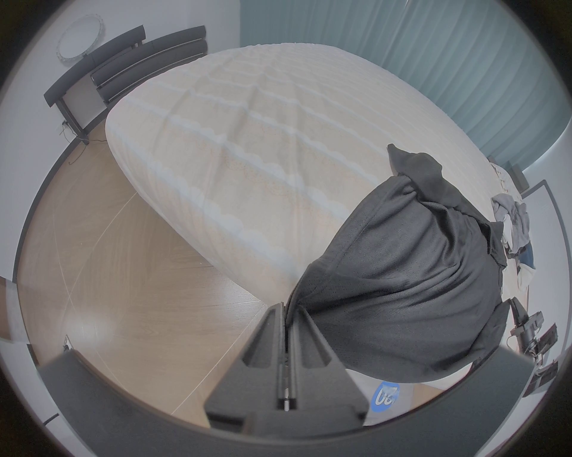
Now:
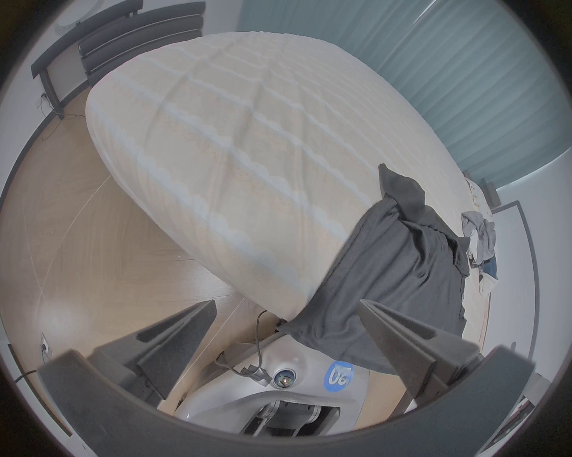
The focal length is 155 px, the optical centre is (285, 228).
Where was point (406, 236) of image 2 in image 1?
[429, 219]
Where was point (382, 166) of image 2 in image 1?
[390, 146]
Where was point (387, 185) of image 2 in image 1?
[397, 163]
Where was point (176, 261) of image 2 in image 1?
[198, 267]
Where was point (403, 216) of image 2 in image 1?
[422, 196]
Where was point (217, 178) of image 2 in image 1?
[212, 170]
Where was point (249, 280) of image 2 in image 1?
[243, 268]
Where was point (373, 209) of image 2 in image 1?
[381, 186]
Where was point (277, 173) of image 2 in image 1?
[270, 159]
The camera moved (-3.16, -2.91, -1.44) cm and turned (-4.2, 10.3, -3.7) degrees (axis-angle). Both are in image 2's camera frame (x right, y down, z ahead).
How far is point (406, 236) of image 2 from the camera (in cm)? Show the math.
Match in image 1: (429, 219)
Lens distortion: too large to triangulate
Depth ≈ 22.0 cm
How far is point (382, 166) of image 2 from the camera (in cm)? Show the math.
Match in image 1: (390, 146)
Lens distortion: too large to triangulate
Depth ≈ 24.2 cm
